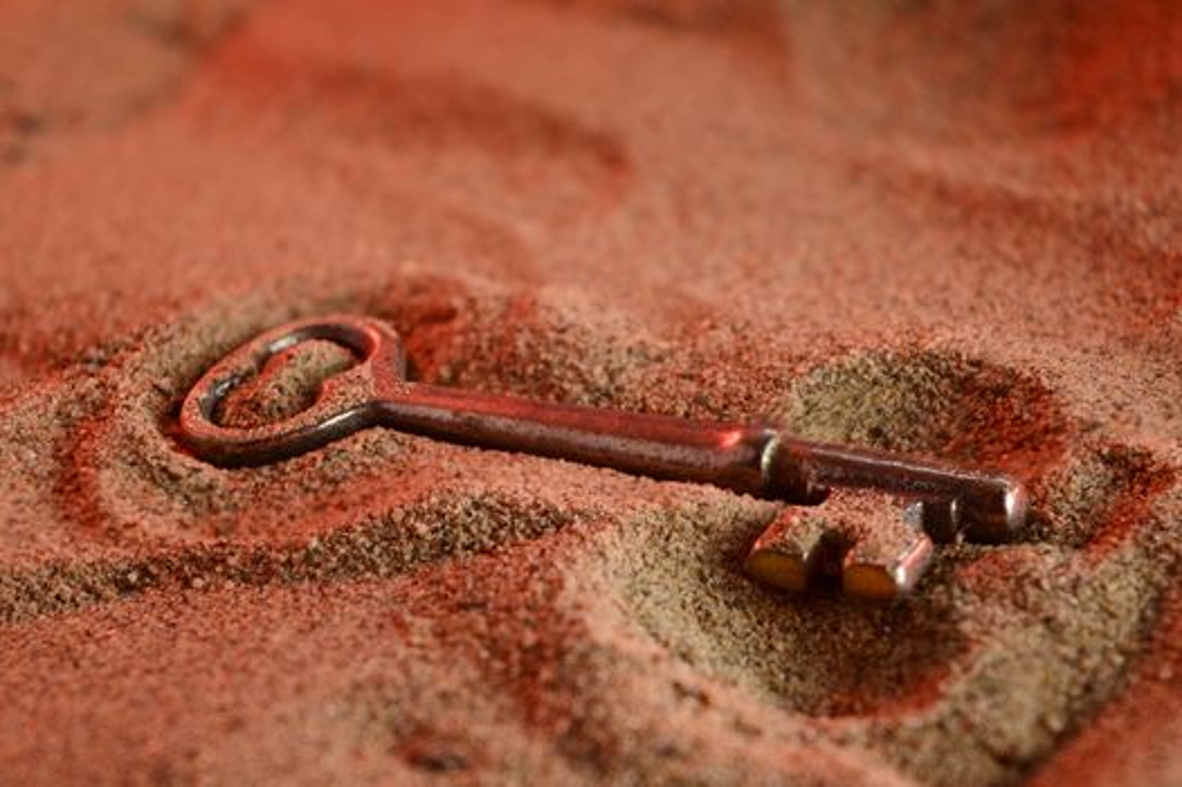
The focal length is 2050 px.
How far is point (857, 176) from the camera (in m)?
0.227
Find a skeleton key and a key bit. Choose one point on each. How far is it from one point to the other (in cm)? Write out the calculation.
Skeleton key: pixel (578, 437), depth ≈ 17.9 cm
Key bit: pixel (843, 547), depth ≈ 16.6 cm
Difference in the image plane ≈ 2.3 cm
Depth difference = 17.9 - 16.6 = 1.3 cm
Straight-line distance = √(difference in the image plane² + depth difference²) = √(2.3² + 1.3²) = 2.6 cm
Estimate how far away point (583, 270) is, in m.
0.212
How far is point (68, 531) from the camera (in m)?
0.179
